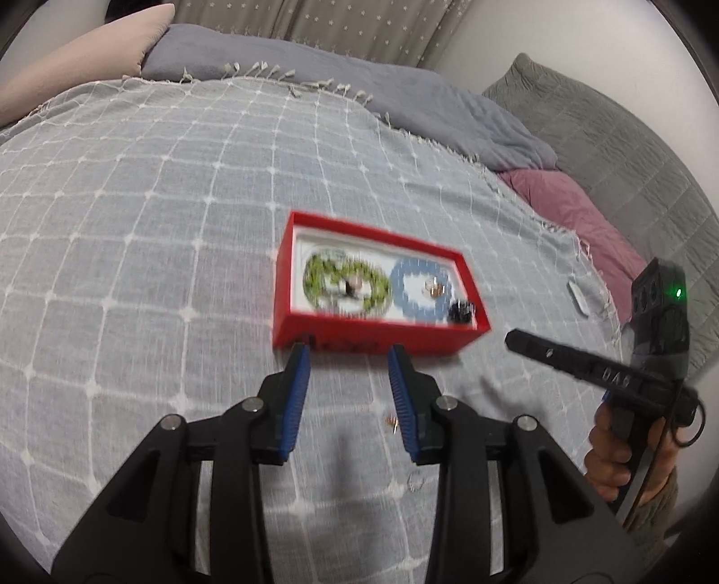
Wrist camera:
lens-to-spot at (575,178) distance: 786 mm
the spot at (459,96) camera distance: 976 mm
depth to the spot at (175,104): 364 mm
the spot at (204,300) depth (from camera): 197 mm
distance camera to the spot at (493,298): 344 mm
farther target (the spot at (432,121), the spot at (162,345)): The spot at (432,121)
